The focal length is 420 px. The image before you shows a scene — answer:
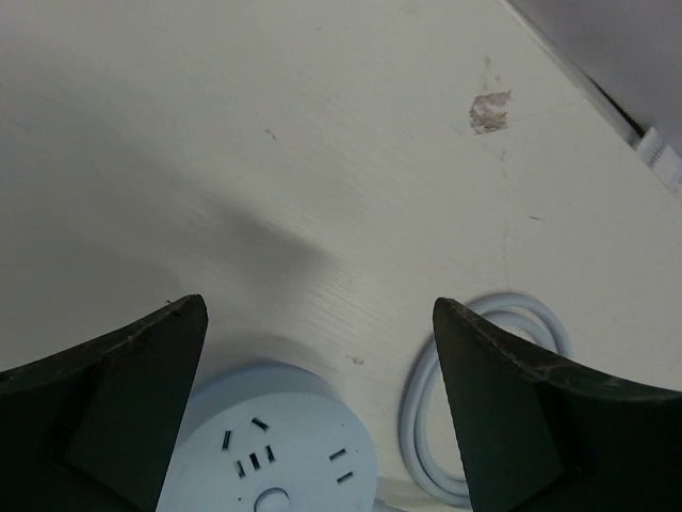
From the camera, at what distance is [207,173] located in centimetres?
17.3

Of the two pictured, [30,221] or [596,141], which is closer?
[30,221]

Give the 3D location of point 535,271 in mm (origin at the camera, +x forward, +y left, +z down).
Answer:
(254, -124, 7)

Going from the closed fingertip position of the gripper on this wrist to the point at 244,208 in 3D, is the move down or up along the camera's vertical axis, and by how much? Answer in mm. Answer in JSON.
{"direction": "up", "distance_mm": 39}

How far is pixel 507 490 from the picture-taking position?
8.7 cm

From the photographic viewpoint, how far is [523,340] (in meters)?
0.10

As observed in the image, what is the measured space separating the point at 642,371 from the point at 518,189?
19.0cm

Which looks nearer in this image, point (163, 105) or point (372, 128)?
point (163, 105)

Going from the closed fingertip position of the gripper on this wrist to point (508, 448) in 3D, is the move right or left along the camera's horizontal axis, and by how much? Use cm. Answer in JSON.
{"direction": "right", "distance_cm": 4.2}

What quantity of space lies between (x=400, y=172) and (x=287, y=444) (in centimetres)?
13.5

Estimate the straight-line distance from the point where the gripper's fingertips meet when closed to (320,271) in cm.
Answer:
5.0

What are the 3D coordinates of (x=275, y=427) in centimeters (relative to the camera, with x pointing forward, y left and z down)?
(16.7, 2.3, 6.7)

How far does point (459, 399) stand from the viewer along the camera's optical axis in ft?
0.39

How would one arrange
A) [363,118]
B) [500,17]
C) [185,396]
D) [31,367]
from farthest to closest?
[500,17], [363,118], [185,396], [31,367]

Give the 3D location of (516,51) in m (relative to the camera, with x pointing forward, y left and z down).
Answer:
(0.228, -0.101, -0.115)

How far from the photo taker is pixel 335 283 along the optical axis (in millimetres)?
202

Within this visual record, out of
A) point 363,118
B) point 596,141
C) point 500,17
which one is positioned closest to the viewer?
point 363,118

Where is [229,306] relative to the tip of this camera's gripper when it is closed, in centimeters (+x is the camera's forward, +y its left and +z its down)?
(3.4, 4.0, 0.4)

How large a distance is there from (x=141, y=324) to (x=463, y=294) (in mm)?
174

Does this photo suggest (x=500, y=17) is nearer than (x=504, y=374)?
No

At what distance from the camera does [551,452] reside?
0.226ft

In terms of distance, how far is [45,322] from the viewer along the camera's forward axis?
157 millimetres

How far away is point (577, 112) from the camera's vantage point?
25.2 cm

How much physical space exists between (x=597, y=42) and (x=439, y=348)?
0.756ft

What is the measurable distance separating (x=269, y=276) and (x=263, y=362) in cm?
4.0

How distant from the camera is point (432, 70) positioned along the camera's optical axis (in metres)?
0.21
